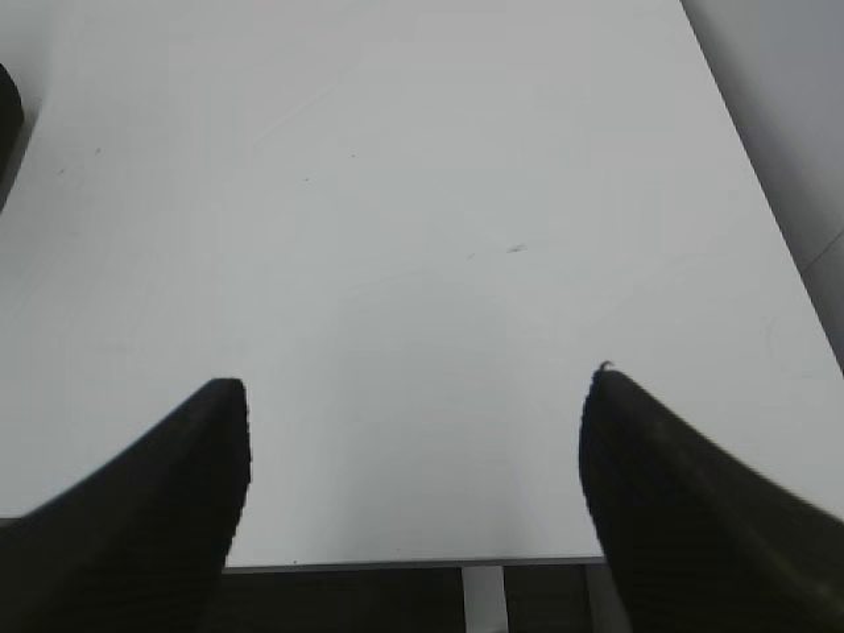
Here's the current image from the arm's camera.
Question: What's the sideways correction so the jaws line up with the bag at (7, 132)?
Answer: 25.0 centimeters to the left

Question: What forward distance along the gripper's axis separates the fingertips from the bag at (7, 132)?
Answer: 31.7 centimeters

